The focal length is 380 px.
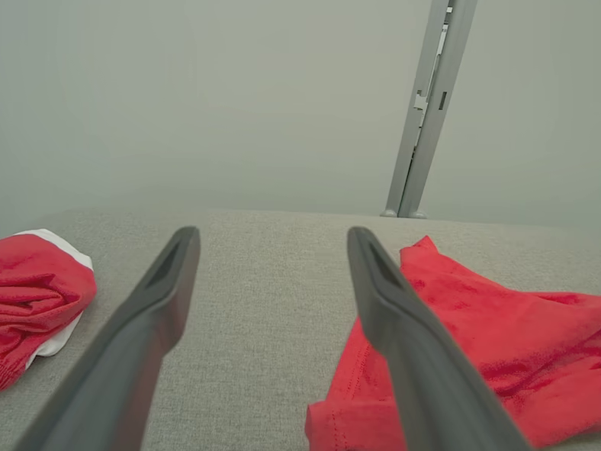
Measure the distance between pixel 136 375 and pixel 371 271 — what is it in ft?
0.181

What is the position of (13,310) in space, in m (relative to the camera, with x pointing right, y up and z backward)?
(-0.204, -0.061, -0.241)

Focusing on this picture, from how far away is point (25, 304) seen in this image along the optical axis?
255 mm

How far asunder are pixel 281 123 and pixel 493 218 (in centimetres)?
52.4

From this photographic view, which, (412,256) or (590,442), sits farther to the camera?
(412,256)

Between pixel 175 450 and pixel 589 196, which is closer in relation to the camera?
pixel 175 450

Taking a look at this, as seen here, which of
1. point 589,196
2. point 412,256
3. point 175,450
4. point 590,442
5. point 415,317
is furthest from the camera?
point 589,196

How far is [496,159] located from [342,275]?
588 millimetres

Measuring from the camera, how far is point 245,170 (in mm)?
782

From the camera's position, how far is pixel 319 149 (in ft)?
2.535

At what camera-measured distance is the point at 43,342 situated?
0.251 metres

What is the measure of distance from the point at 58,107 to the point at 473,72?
0.808 m

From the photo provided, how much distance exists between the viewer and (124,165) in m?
0.754

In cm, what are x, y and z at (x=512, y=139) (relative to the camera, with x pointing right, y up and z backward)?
(42.6, 17.5, -79.2)

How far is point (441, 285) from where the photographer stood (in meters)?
0.316

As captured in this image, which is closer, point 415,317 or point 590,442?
point 415,317

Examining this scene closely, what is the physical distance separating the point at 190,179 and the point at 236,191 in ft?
0.337

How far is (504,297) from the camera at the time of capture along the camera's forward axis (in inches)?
12.95

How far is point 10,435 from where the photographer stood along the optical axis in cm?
21.2

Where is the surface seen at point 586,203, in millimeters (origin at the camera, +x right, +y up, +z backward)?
(627, 49, -873)

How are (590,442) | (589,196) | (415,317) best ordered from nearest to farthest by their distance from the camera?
(415,317) → (590,442) → (589,196)

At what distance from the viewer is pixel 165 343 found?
76 mm
